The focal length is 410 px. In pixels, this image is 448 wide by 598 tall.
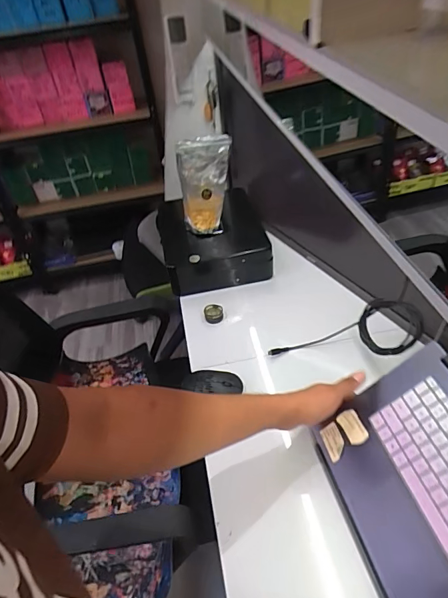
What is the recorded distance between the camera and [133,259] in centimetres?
186.4

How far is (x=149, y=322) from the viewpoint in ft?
5.879

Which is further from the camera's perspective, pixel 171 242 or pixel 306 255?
pixel 171 242

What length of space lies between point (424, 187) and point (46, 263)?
1.940 m

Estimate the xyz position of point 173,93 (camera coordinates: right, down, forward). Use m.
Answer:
(-0.112, -0.452, 0.897)

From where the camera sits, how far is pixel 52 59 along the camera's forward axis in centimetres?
129.2

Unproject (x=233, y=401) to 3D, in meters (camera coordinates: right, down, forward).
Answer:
(0.011, 0.126, 0.501)

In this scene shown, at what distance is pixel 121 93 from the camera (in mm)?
1420

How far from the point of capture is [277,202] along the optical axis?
121.3cm

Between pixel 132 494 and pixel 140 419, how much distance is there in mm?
532

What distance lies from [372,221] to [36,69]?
4.620 feet

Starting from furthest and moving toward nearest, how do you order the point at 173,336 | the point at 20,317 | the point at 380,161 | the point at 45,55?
the point at 380,161 > the point at 173,336 > the point at 45,55 > the point at 20,317

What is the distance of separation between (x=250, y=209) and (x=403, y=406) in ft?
2.091

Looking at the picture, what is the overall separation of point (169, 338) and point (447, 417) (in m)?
1.296

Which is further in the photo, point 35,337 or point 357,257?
point 357,257

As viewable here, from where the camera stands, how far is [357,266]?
1046mm

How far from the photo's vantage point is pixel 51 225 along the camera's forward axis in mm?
1861

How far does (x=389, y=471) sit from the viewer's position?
1.811 feet

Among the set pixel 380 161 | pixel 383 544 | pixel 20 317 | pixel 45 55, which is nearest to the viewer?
pixel 383 544

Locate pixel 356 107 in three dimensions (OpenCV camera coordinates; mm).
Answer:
(568, -820, 1748)

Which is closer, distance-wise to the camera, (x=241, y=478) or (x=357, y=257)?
(x=241, y=478)

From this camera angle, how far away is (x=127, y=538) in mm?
628

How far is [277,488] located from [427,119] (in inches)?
21.33
